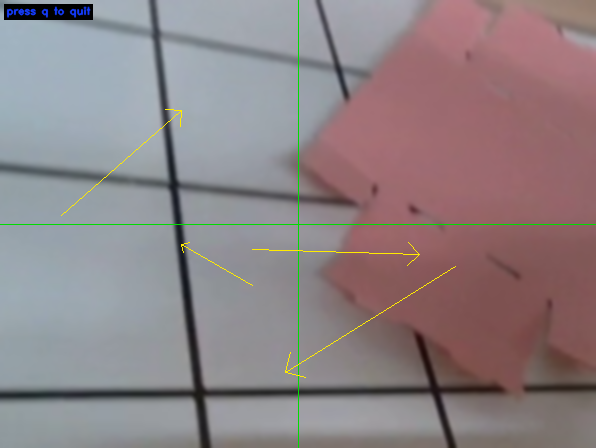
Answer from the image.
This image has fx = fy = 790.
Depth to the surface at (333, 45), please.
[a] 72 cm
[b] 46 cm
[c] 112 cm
b
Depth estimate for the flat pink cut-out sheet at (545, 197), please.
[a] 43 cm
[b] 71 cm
a
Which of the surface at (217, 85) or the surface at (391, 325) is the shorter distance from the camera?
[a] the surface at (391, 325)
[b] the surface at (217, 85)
a
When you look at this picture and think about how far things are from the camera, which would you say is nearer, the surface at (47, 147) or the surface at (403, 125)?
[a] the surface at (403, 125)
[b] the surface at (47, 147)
b
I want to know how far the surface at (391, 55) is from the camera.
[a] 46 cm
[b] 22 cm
a
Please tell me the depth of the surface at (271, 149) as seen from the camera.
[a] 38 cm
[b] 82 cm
a
